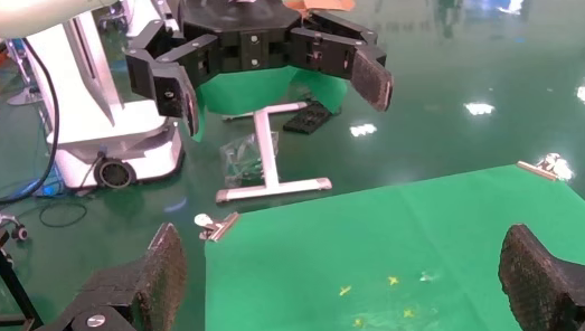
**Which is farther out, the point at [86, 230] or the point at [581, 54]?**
The point at [581, 54].

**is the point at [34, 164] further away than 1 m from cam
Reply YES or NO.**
YES.

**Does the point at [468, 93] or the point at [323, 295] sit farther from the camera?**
The point at [468, 93].

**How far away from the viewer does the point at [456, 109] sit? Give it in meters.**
Around 2.21 m.

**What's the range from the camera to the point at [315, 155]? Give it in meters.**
Around 2.23 m.

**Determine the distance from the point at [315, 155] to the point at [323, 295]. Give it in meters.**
Around 1.62 m.

